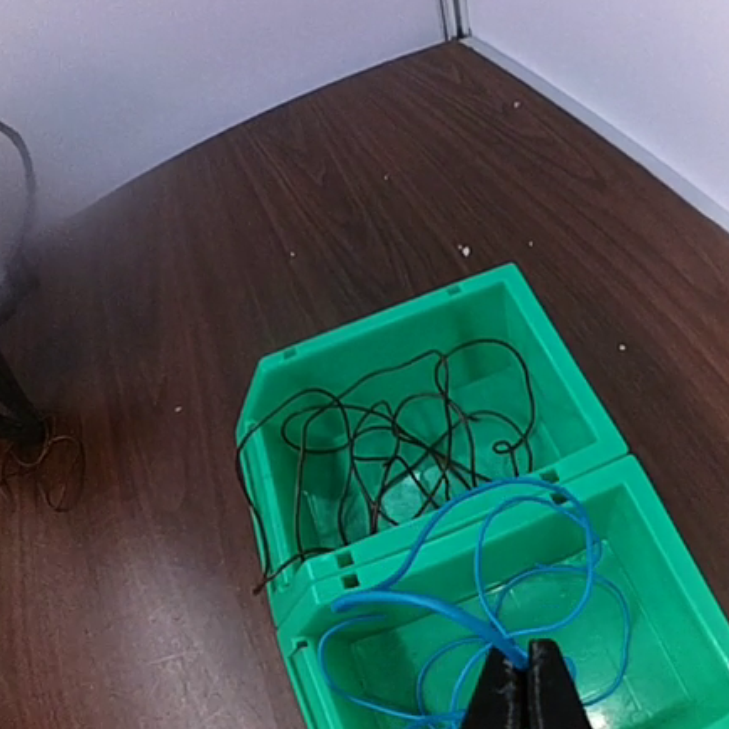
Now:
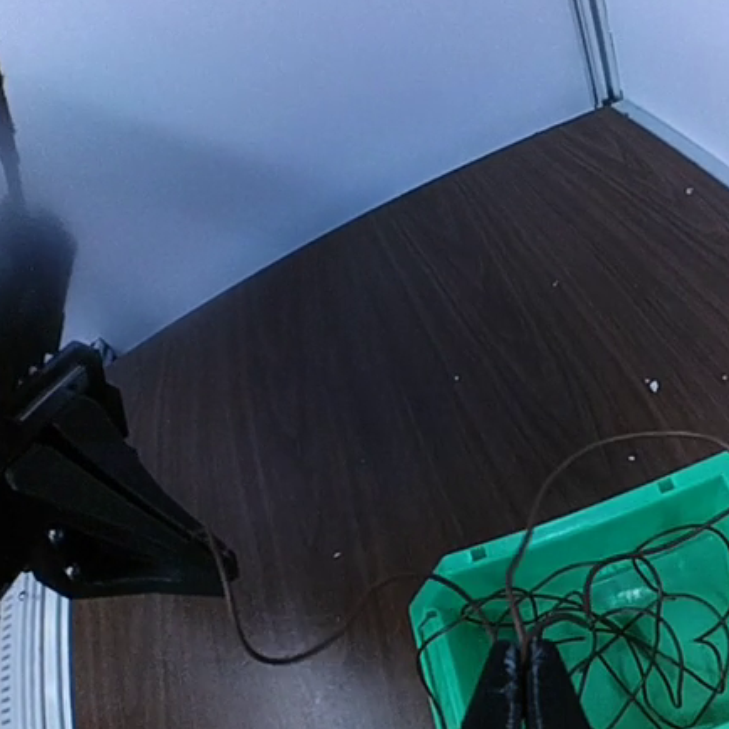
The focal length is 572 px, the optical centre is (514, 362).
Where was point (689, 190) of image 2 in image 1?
[517, 104]
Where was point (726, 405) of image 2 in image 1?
[530, 265]
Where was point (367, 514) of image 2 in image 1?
[206, 371]
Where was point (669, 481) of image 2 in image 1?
[457, 287]
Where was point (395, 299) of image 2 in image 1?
[244, 197]
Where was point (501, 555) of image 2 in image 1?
[308, 353]
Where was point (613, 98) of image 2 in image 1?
[462, 35]
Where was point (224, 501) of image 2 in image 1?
[80, 378]
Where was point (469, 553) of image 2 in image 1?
[282, 354]
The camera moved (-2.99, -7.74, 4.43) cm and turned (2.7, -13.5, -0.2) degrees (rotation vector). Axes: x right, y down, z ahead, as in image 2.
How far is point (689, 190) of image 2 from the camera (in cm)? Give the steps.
In image 1: (517, 104)
Lens distortion: too large to triangulate
Depth by eye ≈ 48.5 cm
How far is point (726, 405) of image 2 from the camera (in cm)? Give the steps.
In image 1: (530, 265)
Lens distortion: too large to triangulate
Depth by eye ≈ 34.7 cm
